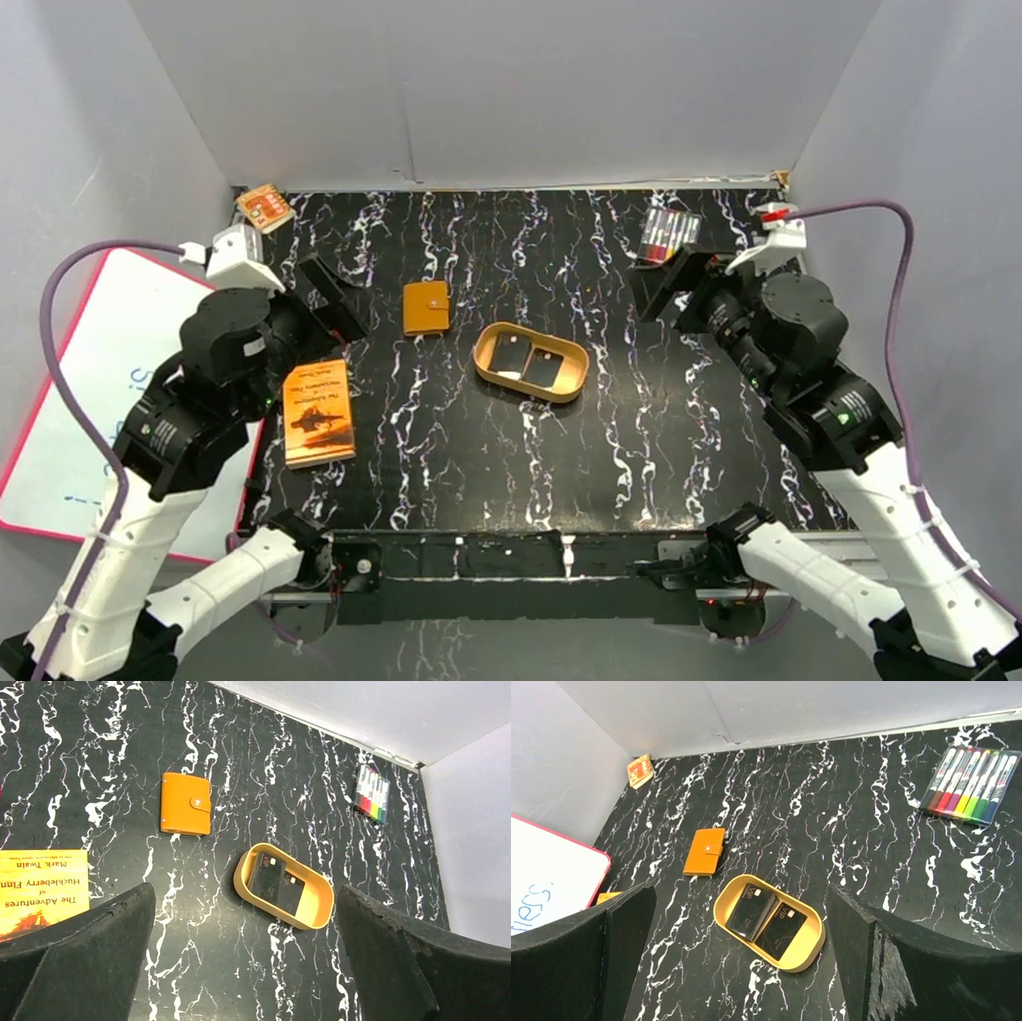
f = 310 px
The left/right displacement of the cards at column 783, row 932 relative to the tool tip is 57 mm to the right.
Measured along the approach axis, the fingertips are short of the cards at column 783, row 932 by 142 mm.
